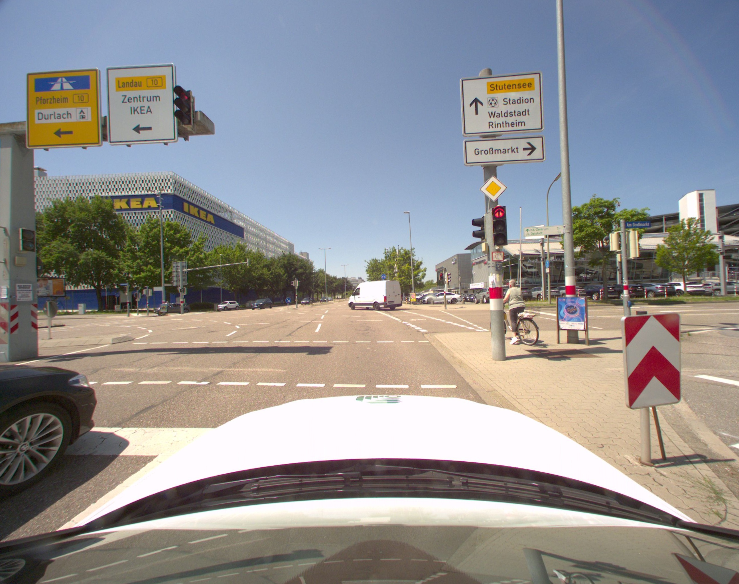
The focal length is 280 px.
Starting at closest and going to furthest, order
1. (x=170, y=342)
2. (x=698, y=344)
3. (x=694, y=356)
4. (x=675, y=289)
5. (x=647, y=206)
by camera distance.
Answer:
(x=694, y=356)
(x=698, y=344)
(x=170, y=342)
(x=647, y=206)
(x=675, y=289)

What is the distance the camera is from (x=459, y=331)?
1008cm

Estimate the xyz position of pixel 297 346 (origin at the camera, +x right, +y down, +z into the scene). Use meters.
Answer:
(-2.20, 1.58, 7.90)

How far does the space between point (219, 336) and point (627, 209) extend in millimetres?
26333

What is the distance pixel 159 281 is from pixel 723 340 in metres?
55.8

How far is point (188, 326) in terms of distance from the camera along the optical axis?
14901 millimetres

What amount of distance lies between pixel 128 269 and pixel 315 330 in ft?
150

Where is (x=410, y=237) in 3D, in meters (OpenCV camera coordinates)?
(3.87, -5.75, 30.18)

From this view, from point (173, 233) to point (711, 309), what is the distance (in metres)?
61.4

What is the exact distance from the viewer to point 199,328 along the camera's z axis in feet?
44.3

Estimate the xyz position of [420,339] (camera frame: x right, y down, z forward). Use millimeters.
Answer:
(1425, 1521, 8648)

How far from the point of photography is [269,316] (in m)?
20.3

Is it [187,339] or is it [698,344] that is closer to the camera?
[698,344]

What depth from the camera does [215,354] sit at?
22.9 ft

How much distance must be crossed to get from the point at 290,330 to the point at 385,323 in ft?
14.4

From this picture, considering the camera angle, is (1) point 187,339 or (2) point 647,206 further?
(2) point 647,206

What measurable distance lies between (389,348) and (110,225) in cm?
5920

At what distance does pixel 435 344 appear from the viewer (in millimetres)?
7865

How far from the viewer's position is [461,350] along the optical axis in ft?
22.9

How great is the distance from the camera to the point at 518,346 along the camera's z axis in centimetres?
715

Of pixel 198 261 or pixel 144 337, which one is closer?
pixel 144 337

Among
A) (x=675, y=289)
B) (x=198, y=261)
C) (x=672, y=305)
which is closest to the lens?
(x=672, y=305)

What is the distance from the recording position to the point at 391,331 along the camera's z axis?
34.3 feet
